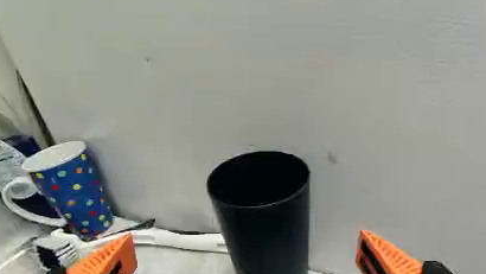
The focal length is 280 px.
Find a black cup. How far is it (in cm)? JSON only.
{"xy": [257, 188], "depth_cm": 28.7}
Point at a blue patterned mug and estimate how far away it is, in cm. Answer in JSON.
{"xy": [62, 170], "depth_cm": 39.8}
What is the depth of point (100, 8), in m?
0.301
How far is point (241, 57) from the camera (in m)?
0.256
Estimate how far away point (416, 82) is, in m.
0.204
